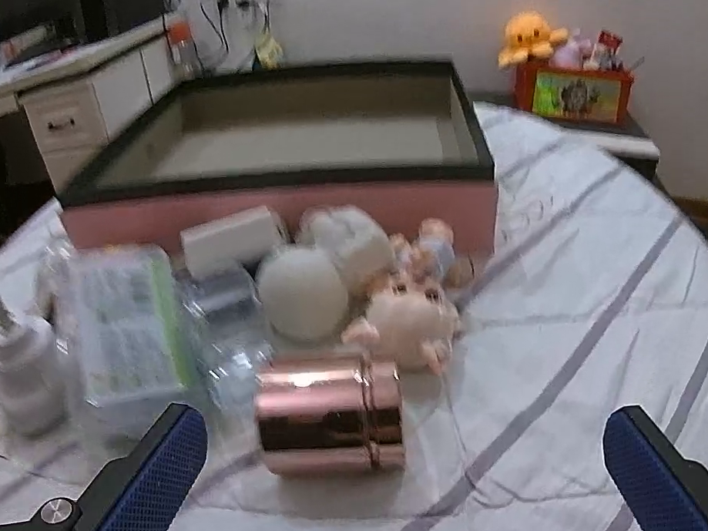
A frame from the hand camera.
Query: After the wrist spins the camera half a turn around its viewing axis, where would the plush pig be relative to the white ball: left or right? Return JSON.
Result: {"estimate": "left"}
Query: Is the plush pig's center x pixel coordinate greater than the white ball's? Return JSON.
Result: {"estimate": "yes"}
